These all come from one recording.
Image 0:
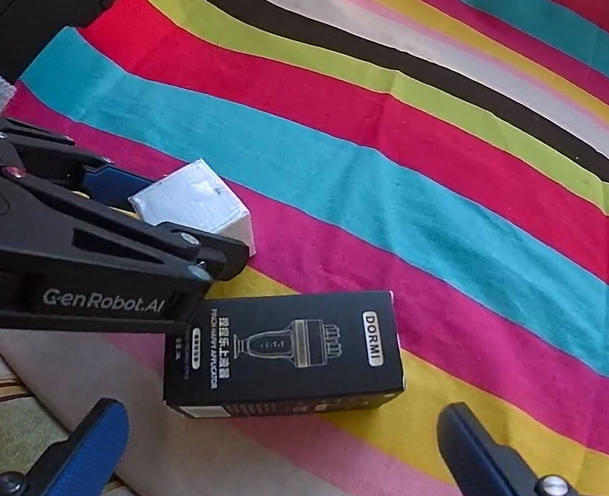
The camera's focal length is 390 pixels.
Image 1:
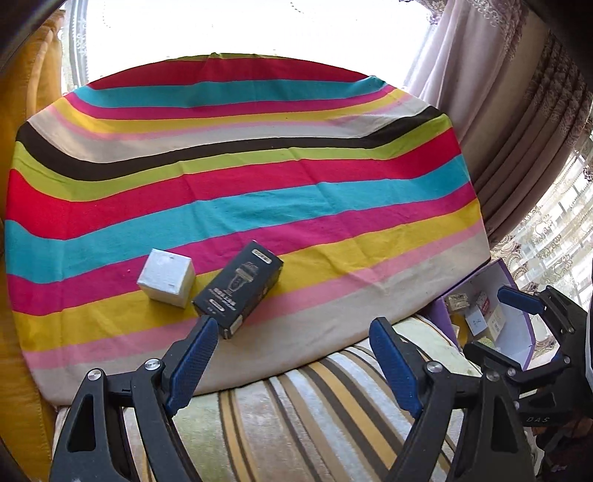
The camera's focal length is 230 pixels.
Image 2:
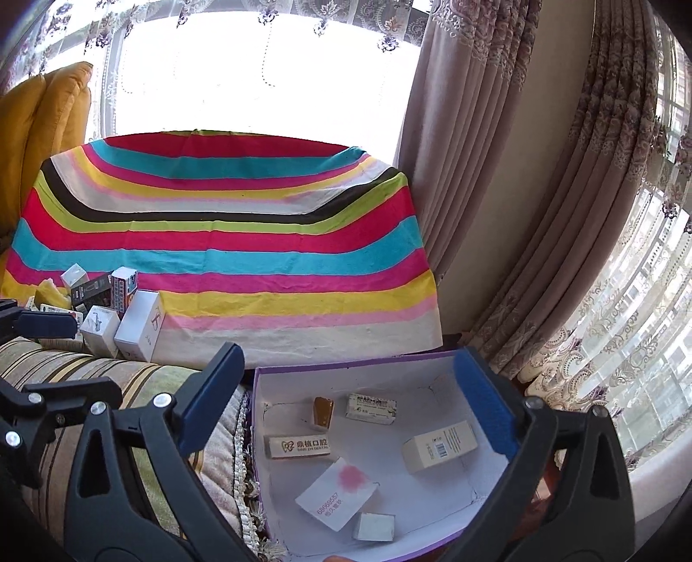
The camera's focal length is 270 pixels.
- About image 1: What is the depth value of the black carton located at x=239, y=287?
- Around 188 mm
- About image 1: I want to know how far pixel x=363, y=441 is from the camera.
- Around 109 mm
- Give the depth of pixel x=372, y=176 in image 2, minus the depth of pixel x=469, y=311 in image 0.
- 406 mm
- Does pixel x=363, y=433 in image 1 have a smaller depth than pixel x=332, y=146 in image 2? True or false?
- True
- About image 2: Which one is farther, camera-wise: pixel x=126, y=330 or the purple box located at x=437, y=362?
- The purple box located at x=437, y=362
